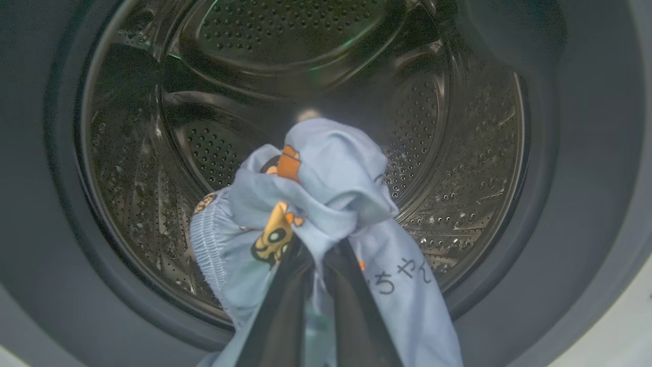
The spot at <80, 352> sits 12.2 cm from the camera.
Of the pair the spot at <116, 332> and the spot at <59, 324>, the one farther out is the spot at <116, 332>.
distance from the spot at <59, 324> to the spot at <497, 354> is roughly 24.6 cm
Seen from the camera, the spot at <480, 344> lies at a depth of 15.9 cm.
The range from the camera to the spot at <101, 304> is 15.1 cm.
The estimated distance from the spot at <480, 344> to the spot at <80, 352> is 23.5 cm.
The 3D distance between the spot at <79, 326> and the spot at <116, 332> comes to 2.5 cm.
